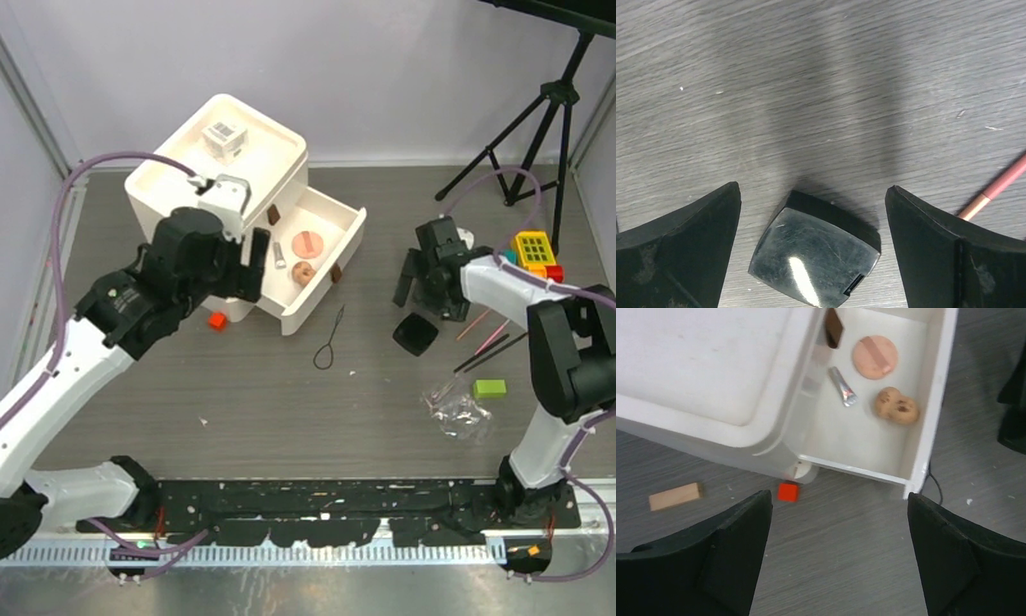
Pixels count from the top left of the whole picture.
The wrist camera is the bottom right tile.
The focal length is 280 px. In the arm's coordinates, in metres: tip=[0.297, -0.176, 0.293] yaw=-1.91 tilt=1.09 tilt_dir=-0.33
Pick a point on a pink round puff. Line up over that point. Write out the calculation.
Pink round puff: pixel (874, 358)
Spot straight below the gripper: (842, 514)
Gap right in the picture ≈ 0.041 m
Gap up in the picture ≈ 0.196 m
Picture right, in the arm's axes = (cos(yaw), sin(yaw)) = (cos(-1.91), sin(-1.91)) = (-0.333, -0.943)
Picture up, in the arm's axes = (-sin(yaw), cos(yaw)) = (0.943, -0.333)
Move = gap right × picture right + gap up × picture up = 0.041 × (-0.333, -0.943) + 0.196 × (0.943, -0.333) = (0.171, -0.104) m
New position = tip + move = (0.297, -0.176) + (0.171, -0.104) = (0.468, -0.280) m
Length of the move = √(0.171² + (-0.104)²) = 0.200 m
Lined up before the move (within 0.02 m)? 0.200 ≥ 0.02, so no
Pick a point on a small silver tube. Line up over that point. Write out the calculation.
Small silver tube: pixel (843, 386)
Spot straight below the gripper: (842, 514)
Gap right in the picture ≈ 0.002 m
Gap up in the picture ≈ 0.158 m
Picture right, in the arm's axes = (cos(yaw), sin(yaw)) = (cos(-1.91), sin(-1.91)) = (-0.333, -0.943)
Picture up, in the arm's axes = (-sin(yaw), cos(yaw)) = (0.943, -0.333)
Move = gap right × picture right + gap up × picture up = 0.002 × (-0.333, -0.943) + 0.158 × (0.943, -0.333) = (0.148, -0.054) m
New position = tip + move = (0.297, -0.176) + (0.148, -0.054) = (0.445, -0.230) m
Length of the move = √(0.148² + (-0.054)²) = 0.158 m
Lined up before the move (within 0.02 m)? 0.158 ≥ 0.02, so no
